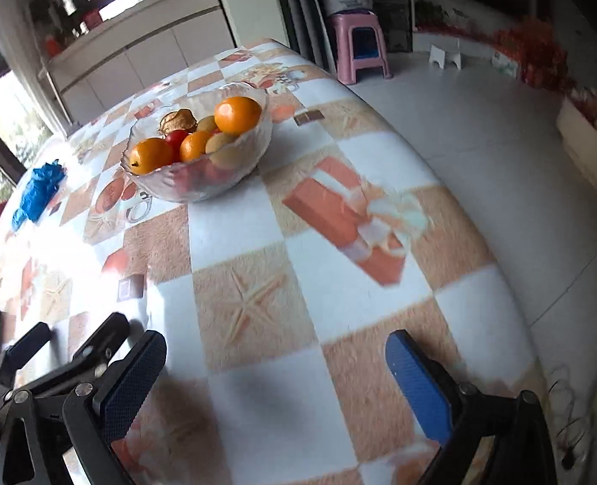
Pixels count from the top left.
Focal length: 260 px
Distance from camera: which is greater, the pink stool near (x=361, y=46) or the spot at (x=468, y=334)?
The pink stool near (x=361, y=46)
Check whether the distance from the camera to the spot at (x=238, y=383) exceeds 20 cm. Answer yes or no.
No
How far off is the pink stool near (x=361, y=46) from the spot at (x=165, y=136)?
Approximately 158.6 cm
Could you estimate how far the spot at (x=165, y=136) is from the camera?
Approximately 19.9 cm
I'm checking: the spot at (x=224, y=405) further than 7 cm from the camera? Answer yes or no.
Yes
Out of the spot at (x=450, y=200) and the spot at (x=214, y=382), which is closer in?
The spot at (x=214, y=382)
How far away does the spot at (x=488, y=206) sit from the point where this was shot?
Approximately 81.0 cm
Any idea how far the spot at (x=238, y=383) is from the spot at (x=450, y=200)?
Approximately 16.7 cm
